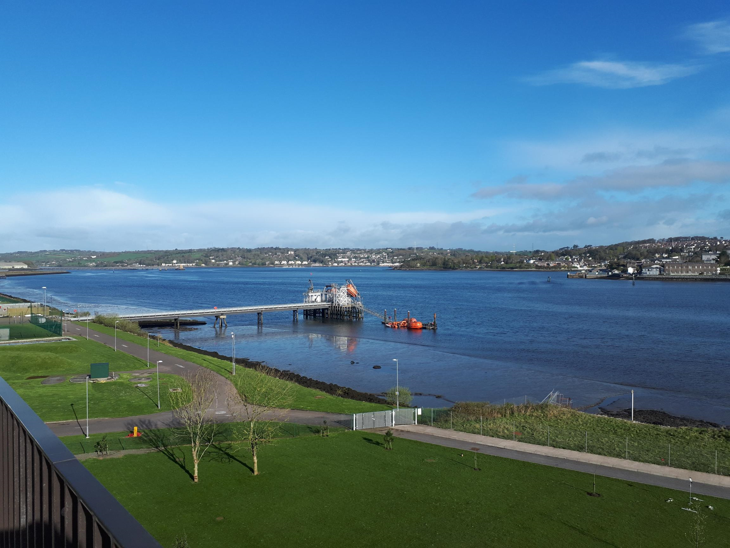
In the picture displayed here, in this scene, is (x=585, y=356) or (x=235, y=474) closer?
(x=235, y=474)

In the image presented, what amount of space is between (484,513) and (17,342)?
5448 cm

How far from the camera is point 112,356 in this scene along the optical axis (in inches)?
2079

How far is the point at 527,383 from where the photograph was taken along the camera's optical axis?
5350 centimetres

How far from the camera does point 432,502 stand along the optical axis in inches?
896

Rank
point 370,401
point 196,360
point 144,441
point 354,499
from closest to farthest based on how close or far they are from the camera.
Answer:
1. point 354,499
2. point 144,441
3. point 370,401
4. point 196,360

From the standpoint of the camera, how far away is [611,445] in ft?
102

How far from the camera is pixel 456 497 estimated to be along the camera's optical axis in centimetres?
2327

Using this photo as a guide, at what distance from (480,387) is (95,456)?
1379 inches

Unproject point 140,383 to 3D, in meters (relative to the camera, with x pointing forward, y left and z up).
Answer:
(42.66, 17.49, -8.49)

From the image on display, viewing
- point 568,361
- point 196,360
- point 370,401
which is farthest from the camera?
point 568,361

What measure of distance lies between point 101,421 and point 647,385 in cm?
4746

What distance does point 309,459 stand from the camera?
27.7 meters

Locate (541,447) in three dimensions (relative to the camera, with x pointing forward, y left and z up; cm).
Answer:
(2997, -965, -950)

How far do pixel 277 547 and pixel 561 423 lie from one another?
2368 centimetres

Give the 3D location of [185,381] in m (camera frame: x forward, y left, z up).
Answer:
(34.75, 11.40, -6.84)

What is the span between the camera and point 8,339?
5831 cm

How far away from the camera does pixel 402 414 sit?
3484 cm

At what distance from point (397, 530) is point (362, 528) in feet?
4.29

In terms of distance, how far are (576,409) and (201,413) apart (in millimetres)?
30567

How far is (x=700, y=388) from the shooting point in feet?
168

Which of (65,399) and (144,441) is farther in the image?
(65,399)

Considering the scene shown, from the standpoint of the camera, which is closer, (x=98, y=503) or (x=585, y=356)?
(x=98, y=503)
